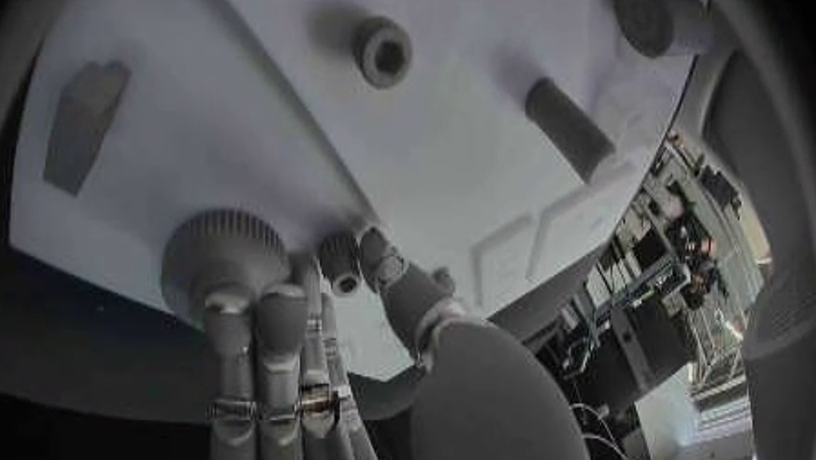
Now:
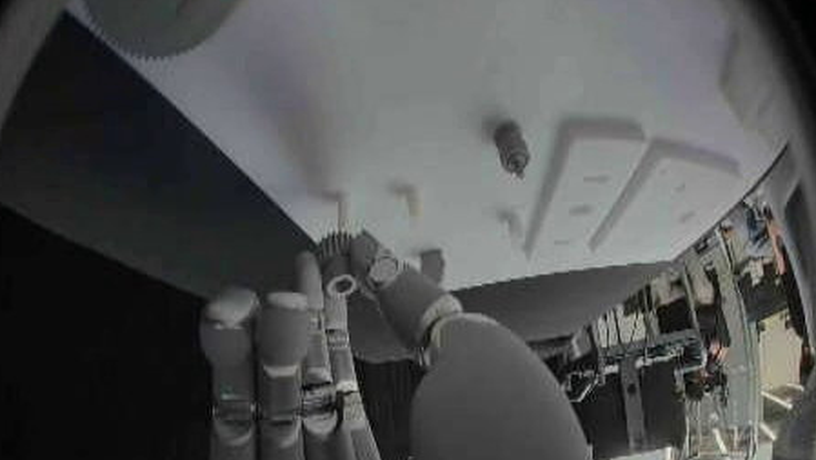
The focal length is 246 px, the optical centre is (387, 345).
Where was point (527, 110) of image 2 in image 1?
[448, 257]
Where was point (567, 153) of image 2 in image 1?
[481, 263]
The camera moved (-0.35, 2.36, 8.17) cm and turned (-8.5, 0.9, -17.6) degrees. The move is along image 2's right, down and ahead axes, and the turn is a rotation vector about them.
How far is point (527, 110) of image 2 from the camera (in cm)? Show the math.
Same point in image 1: (448, 257)
Lens distortion: too large to triangulate
Depth by eye ≈ 7.9 cm
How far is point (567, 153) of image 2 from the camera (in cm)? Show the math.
Same point in image 1: (481, 263)
Lens distortion: too large to triangulate
Depth by eye ≈ 8.7 cm
